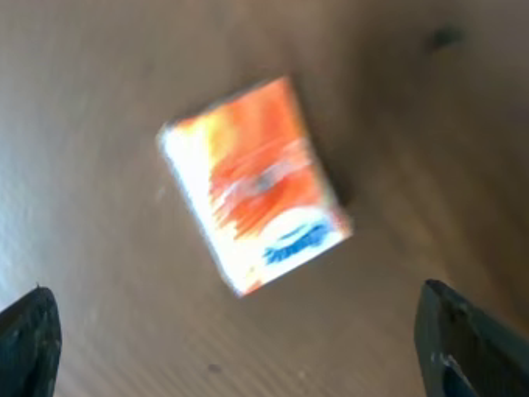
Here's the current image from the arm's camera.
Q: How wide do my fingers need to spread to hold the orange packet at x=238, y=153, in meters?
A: Maybe 0.054 meters.
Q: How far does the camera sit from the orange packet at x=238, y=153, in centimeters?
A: I'd estimate 19.9 centimeters.
